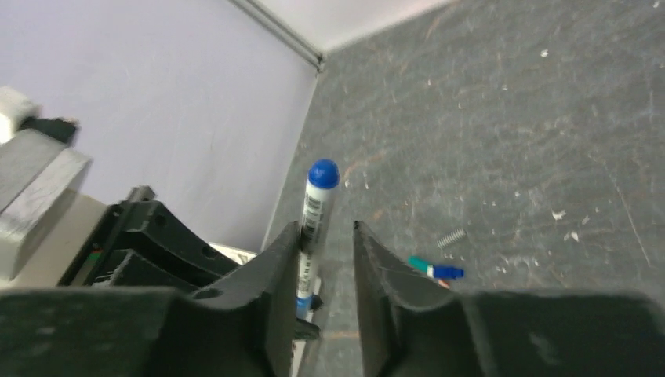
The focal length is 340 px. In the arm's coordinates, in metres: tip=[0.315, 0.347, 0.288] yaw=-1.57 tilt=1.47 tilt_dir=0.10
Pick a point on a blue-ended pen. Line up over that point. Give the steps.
Blue-ended pen: pixel (441, 271)
Going straight down, the gripper lands at: (535, 315)
Error right in the image ~ -0.080 m
Error up in the image ~ 0.058 m
Image right, in the arm's axes = (cos(yaw), sin(yaw)) = (cos(-1.57), sin(-1.57)) = (0.001, -1.000)
Image up, in the arm's axes = (-sin(yaw), cos(yaw)) = (1.000, 0.001)
Move = error right * image right + error up * image up = -0.080 * (0.001, -1.000) + 0.058 * (1.000, 0.001) = (0.058, 0.080) m
Target = tip + move = (0.315, 0.347) + (0.058, 0.080) = (0.373, 0.427) m
Distance to move = sqrt(0.058**2 + 0.080**2) = 0.099 m
Lined up before moving (within 0.02 m)? 0.099 >= 0.02, so no
